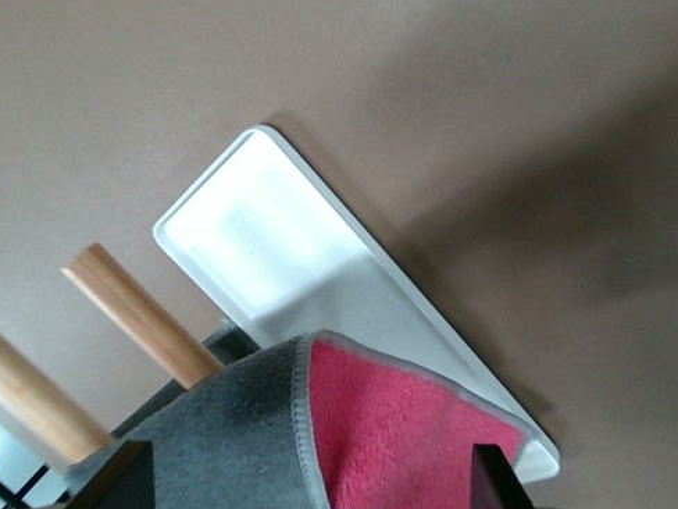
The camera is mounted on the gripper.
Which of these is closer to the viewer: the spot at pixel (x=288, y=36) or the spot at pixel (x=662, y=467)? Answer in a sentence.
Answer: Of the spot at pixel (x=662, y=467) and the spot at pixel (x=288, y=36), the one nearer the lens is the spot at pixel (x=288, y=36).
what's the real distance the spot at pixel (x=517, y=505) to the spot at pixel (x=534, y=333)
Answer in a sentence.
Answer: The Euclidean distance from the spot at pixel (x=517, y=505) to the spot at pixel (x=534, y=333) measures 5.6 inches.
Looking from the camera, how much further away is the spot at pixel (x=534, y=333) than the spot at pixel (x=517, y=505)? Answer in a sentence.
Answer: The additional distance from the camera to the spot at pixel (x=534, y=333), beyond the spot at pixel (x=517, y=505), is 5.2 inches.
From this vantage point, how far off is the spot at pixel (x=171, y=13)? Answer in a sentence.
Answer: In camera coordinates, the spot at pixel (x=171, y=13) has a depth of 9.0 inches.
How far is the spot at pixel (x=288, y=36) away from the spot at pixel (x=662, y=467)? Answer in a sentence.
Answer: The Euclidean distance from the spot at pixel (x=288, y=36) to the spot at pixel (x=662, y=467) measures 10.6 inches.
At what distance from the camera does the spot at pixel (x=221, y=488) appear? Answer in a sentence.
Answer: The z-distance from the camera to the spot at pixel (x=221, y=488) is 6.9 inches.
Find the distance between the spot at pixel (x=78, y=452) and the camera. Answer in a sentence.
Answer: Seen from the camera, the spot at pixel (x=78, y=452) lies at a depth of 7.5 inches.
